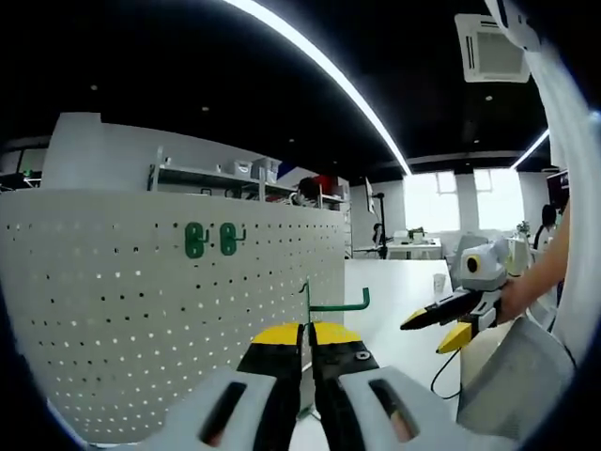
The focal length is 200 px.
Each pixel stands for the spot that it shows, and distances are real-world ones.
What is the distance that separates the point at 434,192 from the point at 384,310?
5.51 m

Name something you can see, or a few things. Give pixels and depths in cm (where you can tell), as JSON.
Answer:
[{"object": "white table", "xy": [399, 291], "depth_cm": 88.8}, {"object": "white perforated mounting plate", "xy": [122, 319]}, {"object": "green hook assembly", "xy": [332, 307]}]

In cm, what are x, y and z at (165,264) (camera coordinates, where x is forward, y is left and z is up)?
(18.8, 15.9, -4.0)

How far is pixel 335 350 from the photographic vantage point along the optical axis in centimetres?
7.1

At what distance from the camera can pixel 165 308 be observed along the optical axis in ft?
0.59

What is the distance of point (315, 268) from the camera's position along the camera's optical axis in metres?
0.42

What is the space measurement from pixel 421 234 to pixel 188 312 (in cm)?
417.4

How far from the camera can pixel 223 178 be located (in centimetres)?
235.1

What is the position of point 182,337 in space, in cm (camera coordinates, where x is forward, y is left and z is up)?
(19.2, 15.3, -13.8)

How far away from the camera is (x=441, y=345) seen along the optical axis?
0.485ft

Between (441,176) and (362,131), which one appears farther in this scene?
(441,176)

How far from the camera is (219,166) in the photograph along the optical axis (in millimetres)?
2293

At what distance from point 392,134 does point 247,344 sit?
423.2cm

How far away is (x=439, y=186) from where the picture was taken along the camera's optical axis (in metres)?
4.66

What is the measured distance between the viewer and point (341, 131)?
10.741 ft

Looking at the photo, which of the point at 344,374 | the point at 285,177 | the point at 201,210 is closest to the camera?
the point at 344,374

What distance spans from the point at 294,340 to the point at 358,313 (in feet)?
2.33

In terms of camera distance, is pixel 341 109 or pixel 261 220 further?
pixel 341 109
